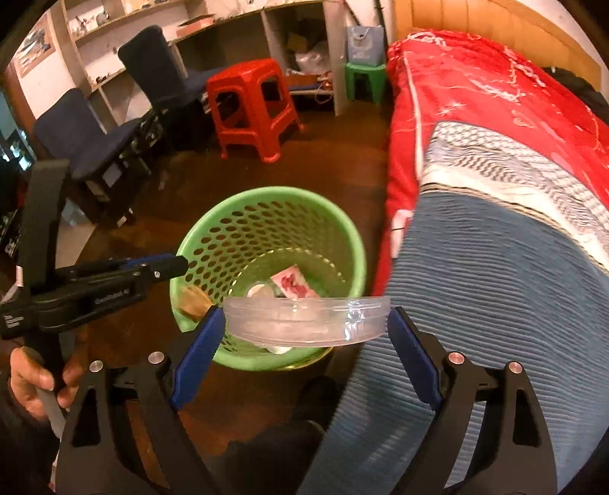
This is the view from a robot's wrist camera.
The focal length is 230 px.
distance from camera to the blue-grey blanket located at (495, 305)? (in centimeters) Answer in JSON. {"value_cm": 12.6}
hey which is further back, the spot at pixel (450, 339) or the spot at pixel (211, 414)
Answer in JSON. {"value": "spot at pixel (211, 414)"}
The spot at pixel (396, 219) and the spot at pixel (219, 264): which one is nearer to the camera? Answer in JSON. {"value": "spot at pixel (396, 219)"}
